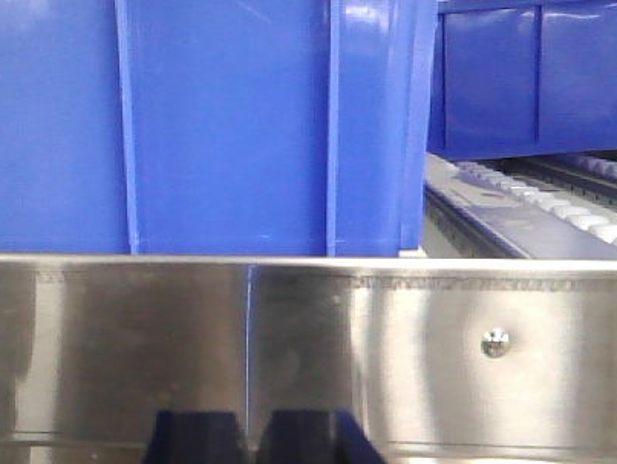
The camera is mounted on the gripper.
> Looking at this photo, is pixel (611, 333) or pixel (521, 152) farther from where the picture was taken? Answer in a sentence.
Pixel (521, 152) lies farther out.
> Report the point-to-point distance between pixel (101, 403) and pixel (381, 297). Give it in cm. Tell me briefly.
Close to 10.0 cm.
> How far into the scene is pixel (101, 403), counting from the camera, in cm? Tell me briefly.
Roughly 24.8 cm.
